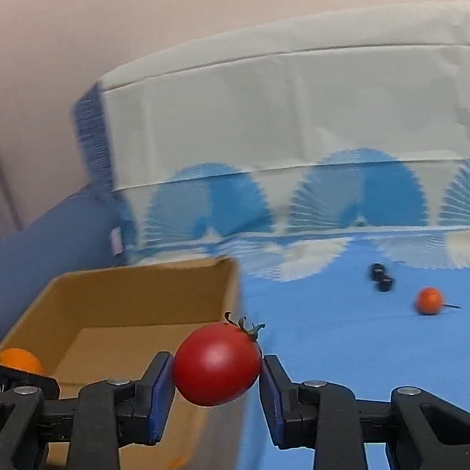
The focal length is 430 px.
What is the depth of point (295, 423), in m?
0.095
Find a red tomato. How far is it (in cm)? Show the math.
Pixel: (217, 364)
Endpoints: (201, 406), (232, 322)
Apparent size = √((232 - 201)² + (406 - 322)²) = 90 px
Real size ≈ 3.0 cm
Distance = focal length · real size / apparent size = 430 · 3.0 / 90 = 14.3 cm
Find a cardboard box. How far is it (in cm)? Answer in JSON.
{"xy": [94, 325], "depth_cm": 66.5}
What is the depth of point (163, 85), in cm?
80.3
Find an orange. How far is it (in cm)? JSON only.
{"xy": [428, 302], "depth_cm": 54.8}
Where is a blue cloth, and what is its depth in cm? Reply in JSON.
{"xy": [71, 238], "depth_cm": 76.6}
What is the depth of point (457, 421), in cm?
7.4
